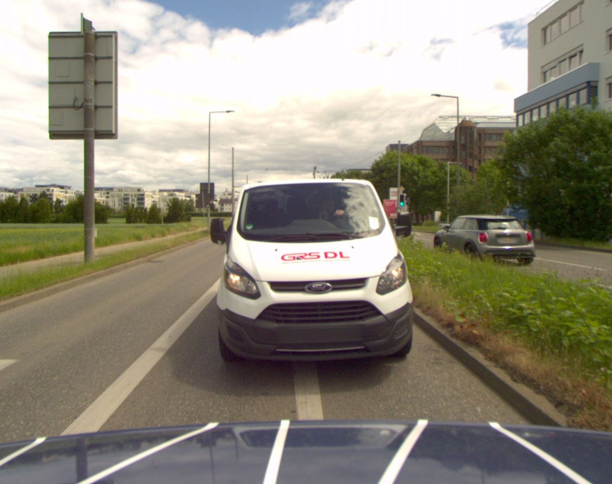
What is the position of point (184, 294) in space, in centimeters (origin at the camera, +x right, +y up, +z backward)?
(-264, -110, -865)

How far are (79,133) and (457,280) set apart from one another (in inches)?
471

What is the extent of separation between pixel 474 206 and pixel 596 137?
11.7 metres

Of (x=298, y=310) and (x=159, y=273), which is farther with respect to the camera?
(x=159, y=273)

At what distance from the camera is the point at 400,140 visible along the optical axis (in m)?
46.8

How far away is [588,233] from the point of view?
1804 cm

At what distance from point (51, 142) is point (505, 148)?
2043 centimetres

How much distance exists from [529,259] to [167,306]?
8.20 m

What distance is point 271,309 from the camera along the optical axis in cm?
342

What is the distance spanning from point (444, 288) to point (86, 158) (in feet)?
36.6

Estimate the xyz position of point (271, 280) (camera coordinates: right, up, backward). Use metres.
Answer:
(-0.33, -0.33, -3.59)

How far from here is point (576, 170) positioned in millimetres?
16850

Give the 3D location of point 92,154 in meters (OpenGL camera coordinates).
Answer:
(-6.78, 2.75, -12.34)

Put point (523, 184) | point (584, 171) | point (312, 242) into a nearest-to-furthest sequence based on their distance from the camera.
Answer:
1. point (312, 242)
2. point (584, 171)
3. point (523, 184)

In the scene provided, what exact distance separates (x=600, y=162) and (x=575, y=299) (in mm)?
15027

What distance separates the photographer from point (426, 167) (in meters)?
74.2

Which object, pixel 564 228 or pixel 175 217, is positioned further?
pixel 175 217

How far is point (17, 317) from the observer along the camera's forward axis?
6.78 m

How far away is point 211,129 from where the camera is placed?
33.2m

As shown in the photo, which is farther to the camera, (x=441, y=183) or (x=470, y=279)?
(x=441, y=183)

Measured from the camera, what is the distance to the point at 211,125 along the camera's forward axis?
109ft

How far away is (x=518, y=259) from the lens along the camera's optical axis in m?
9.97

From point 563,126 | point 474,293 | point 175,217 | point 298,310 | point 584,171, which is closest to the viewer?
point 298,310
